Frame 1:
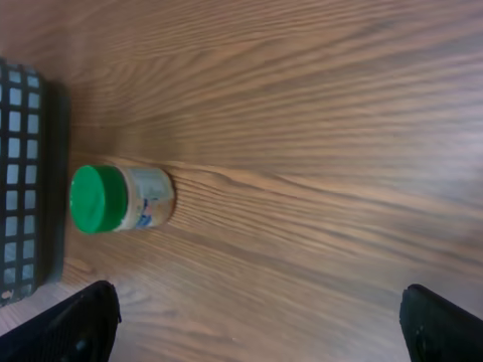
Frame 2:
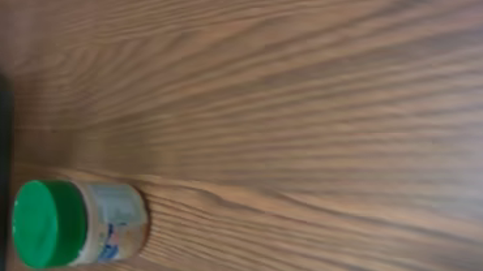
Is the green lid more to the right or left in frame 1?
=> Left.
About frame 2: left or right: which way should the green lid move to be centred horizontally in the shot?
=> Right.
